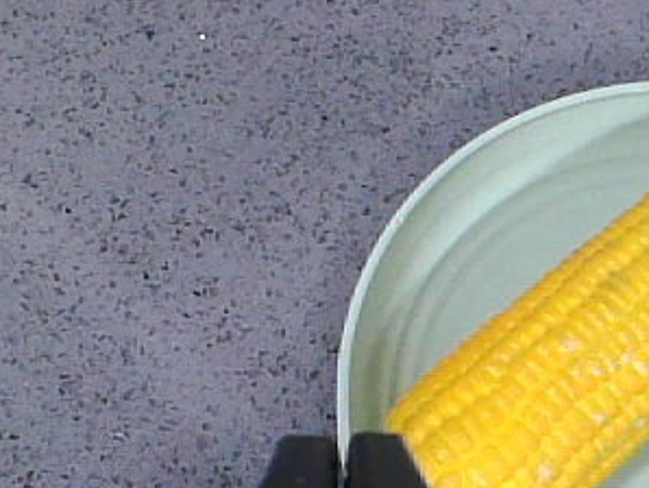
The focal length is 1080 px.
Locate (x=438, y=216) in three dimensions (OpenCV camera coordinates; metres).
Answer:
(0.033, -0.008, 0.307)

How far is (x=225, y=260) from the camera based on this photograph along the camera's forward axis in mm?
327

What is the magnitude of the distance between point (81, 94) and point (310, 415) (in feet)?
0.444

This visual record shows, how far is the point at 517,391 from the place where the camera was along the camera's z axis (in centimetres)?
25.1

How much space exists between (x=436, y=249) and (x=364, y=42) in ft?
0.295

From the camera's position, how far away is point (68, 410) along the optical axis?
1.008ft

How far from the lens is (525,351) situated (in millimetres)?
257

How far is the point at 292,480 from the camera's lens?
103 mm

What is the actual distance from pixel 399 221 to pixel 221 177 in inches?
2.94

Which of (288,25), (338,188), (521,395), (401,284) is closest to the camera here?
(521,395)

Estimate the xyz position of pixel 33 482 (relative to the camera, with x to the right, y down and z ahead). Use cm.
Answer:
(-8.0, 6.5, 29.8)

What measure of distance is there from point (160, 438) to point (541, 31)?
182 mm

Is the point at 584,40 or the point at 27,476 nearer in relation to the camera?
the point at 27,476

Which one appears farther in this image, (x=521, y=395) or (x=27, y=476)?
(x=27, y=476)

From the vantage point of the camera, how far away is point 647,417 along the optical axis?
0.839 ft

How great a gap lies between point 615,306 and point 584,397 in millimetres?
25

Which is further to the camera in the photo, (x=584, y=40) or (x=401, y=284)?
(x=584, y=40)

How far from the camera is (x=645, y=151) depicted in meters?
0.323

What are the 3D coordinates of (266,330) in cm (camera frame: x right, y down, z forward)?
(-1.7, 2.5, 31.5)

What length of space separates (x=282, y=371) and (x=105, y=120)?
4.17 inches

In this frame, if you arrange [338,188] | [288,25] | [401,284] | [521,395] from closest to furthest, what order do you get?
[521,395]
[401,284]
[338,188]
[288,25]

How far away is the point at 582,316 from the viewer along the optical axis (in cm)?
26.0

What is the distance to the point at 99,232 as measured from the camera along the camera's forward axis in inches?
13.13
